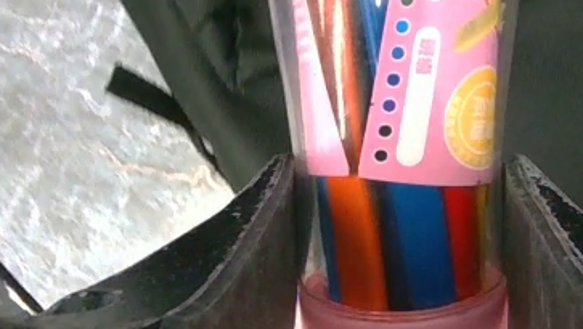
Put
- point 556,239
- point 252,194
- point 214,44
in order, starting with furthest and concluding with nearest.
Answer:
1. point 214,44
2. point 252,194
3. point 556,239

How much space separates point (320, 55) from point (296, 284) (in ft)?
0.138

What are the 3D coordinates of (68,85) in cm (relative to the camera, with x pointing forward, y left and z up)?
(38.4, 11.4, 4.2)

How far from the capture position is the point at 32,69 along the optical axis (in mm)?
391

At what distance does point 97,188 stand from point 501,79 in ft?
0.955

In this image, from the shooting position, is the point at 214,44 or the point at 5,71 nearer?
the point at 214,44

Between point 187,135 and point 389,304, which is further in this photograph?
point 187,135

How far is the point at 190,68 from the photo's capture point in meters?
0.236

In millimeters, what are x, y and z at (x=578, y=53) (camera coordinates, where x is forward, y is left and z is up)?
(212, -93, 35)

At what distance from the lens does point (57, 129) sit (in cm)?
38.7

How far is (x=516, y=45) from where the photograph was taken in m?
0.218

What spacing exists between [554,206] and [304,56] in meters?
0.051

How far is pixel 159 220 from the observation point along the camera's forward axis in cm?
36.9

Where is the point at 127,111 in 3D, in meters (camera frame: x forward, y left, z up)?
(0.373, 0.082, 0.028)

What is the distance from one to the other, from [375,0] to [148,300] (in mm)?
62

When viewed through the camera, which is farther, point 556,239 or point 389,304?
point 389,304

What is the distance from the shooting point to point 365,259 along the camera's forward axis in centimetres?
12.3

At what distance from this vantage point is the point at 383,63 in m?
0.116

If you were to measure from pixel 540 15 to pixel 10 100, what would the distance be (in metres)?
0.292

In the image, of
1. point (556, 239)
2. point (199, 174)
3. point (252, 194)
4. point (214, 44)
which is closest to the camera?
point (556, 239)

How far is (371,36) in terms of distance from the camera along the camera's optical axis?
0.116m

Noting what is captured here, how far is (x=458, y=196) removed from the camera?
0.121 metres

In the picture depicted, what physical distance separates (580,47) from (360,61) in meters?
0.126
